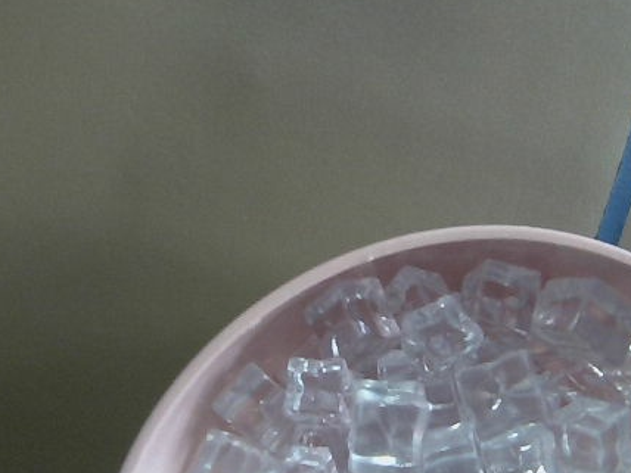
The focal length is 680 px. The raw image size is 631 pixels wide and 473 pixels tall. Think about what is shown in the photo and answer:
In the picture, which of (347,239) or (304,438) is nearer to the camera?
(304,438)

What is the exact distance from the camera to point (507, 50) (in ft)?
0.882

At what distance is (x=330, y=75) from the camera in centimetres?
26.4

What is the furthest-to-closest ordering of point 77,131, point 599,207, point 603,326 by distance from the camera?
1. point 599,207
2. point 77,131
3. point 603,326

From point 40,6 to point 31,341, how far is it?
123 mm

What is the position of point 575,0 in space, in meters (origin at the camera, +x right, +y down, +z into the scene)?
(0.104, -0.094, 0.270)

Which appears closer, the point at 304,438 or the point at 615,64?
the point at 304,438

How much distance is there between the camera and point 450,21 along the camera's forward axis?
0.266 metres

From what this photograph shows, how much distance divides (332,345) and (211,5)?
0.442 feet

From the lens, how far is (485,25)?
26.7 cm

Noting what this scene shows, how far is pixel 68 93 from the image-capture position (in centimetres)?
25.5

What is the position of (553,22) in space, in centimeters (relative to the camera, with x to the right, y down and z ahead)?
(9.5, -8.5, 27.0)

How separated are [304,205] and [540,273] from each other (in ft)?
0.310

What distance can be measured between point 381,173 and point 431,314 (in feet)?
0.243

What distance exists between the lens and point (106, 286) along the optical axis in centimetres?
26.1

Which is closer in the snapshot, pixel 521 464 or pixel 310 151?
pixel 521 464

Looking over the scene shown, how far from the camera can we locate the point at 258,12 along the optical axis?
259 millimetres

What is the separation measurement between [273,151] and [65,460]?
143mm

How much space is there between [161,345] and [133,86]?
0.099 meters

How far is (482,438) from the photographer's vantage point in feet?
0.697

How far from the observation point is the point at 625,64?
27.4 cm

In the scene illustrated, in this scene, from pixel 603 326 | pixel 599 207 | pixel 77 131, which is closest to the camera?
pixel 603 326

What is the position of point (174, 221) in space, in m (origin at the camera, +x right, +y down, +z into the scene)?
(-0.053, -0.006, 0.262)
